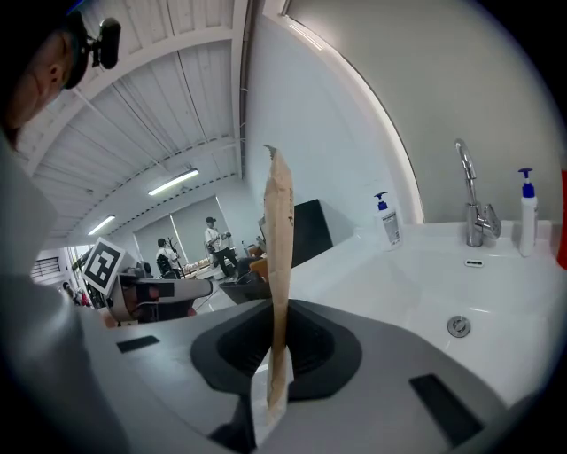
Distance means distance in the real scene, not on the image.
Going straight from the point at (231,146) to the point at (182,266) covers 10 feet.
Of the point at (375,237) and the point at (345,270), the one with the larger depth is the point at (375,237).
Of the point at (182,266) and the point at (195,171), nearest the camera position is the point at (195,171).
